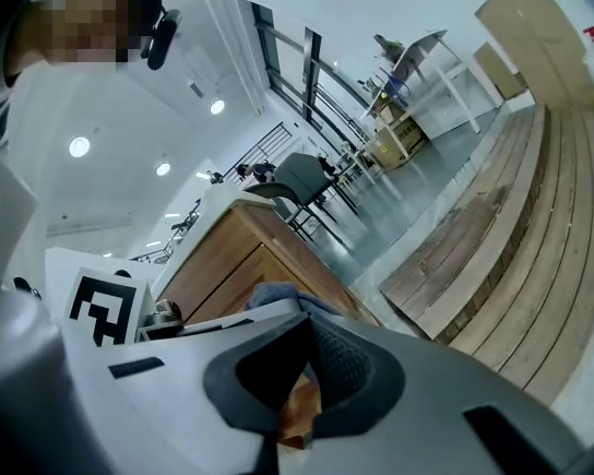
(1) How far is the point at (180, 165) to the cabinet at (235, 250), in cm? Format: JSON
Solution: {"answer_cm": 630.8}
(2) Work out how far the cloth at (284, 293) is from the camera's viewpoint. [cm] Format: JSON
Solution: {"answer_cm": 16.0}
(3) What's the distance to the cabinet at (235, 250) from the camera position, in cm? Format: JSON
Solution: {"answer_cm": 26.3}
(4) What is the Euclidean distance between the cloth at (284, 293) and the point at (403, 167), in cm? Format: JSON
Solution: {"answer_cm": 196.0}
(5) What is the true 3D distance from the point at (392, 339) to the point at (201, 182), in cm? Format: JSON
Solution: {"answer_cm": 665.3}
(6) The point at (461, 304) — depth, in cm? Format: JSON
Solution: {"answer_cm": 31.0}
